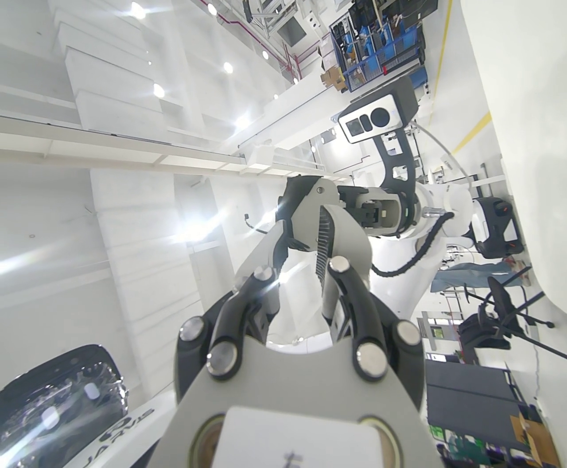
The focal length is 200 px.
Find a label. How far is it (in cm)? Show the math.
Pixel: (286, 443)
Endpoints: (220, 437), (381, 437)
Span in the image = 381 − 220 = 161 px
Actual span ≈ 3.7 cm
Depth = focal length × actual span / span in the image = 200 × 3.7 / 161 = 4.6 cm
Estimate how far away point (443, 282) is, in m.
3.160
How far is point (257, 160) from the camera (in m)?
5.249
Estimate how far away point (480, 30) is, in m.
0.322
